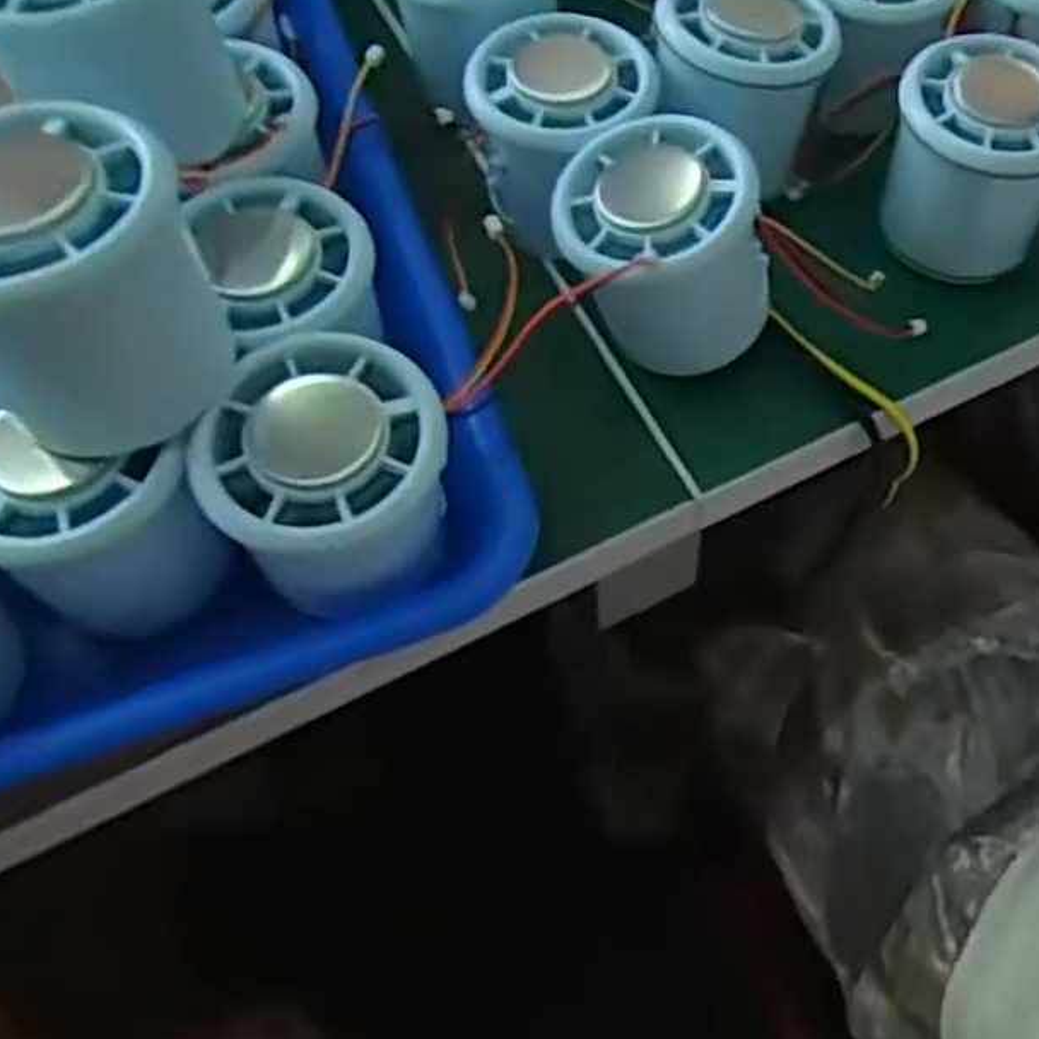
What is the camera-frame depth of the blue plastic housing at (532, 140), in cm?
36.2
